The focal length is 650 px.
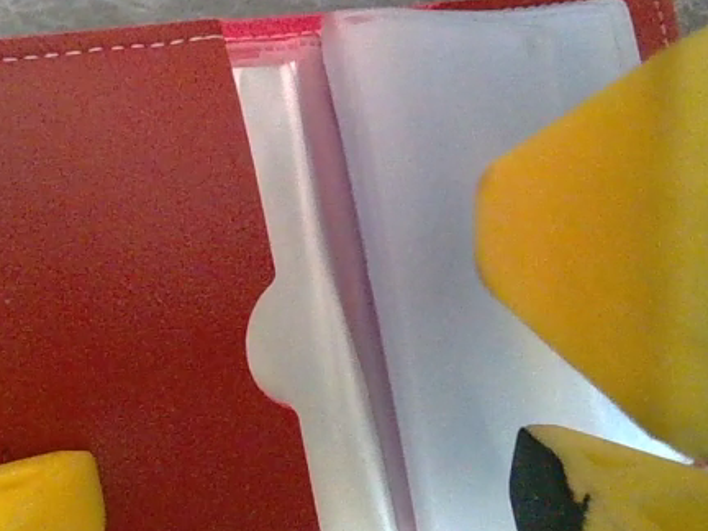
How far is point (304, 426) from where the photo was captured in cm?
11.1

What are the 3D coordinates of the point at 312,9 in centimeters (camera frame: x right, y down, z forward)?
(-0.7, -4.5, 10.9)

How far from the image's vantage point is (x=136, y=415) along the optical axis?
0.313 feet

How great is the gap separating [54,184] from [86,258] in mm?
12

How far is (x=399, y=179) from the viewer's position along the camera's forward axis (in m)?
0.116

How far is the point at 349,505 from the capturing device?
11.4 centimetres

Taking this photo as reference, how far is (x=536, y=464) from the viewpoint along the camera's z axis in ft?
0.287

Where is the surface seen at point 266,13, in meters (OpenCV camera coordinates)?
(-0.015, -0.043, 0.106)

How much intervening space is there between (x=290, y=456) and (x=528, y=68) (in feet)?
0.273

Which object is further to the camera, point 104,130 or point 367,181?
point 367,181

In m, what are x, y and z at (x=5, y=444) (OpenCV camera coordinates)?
(-0.049, 0.025, 0.088)

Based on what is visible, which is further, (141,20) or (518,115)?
(518,115)

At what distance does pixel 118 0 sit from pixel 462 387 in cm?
8.9

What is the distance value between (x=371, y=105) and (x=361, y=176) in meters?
0.013

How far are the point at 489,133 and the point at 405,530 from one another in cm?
7.4

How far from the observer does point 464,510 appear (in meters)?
0.122

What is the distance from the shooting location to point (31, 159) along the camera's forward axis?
8.7 cm

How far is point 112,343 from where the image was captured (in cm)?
9.3

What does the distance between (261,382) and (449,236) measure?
0.043 metres

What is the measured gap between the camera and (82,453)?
0.292 ft
